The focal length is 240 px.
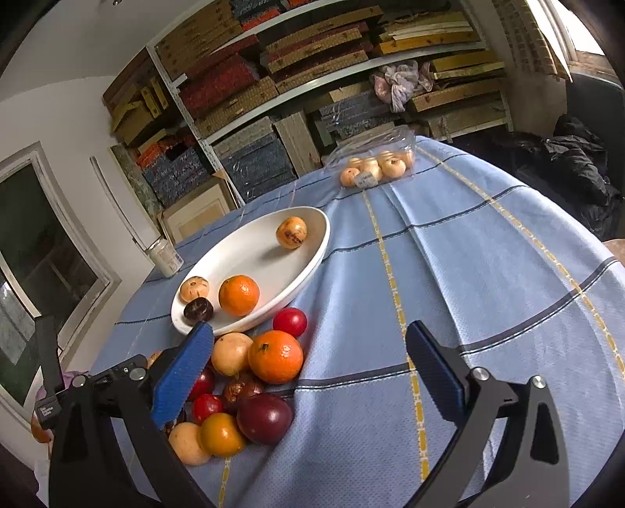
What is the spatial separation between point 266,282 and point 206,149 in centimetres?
134.3

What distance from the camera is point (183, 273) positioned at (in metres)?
0.510

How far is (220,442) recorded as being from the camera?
0.419 feet

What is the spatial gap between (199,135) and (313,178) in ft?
3.561

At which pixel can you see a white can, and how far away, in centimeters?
(166, 258), 51.0 centimeters

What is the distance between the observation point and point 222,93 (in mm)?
1019

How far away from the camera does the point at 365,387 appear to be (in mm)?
152

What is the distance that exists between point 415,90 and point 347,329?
50.77 inches

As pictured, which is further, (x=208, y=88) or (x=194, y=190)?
(x=194, y=190)

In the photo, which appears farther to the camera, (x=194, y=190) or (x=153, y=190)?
(x=153, y=190)

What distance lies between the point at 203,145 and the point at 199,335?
151.7 cm

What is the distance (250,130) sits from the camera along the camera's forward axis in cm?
124.7

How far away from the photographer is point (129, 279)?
123.0 cm

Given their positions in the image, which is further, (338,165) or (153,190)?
(153,190)

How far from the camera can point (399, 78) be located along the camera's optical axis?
36.76 inches

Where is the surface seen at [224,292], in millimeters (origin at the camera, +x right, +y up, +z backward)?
(-92, -38, -249)

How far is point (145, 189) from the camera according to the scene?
145.7 cm

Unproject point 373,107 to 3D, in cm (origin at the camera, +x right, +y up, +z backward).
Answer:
(35.2, 82.3, -110.2)

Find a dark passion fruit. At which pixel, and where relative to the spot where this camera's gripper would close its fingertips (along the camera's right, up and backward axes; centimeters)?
(198, 310), offset (-14.3, -3.1, -15.0)

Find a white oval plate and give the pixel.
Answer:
(313, 250)
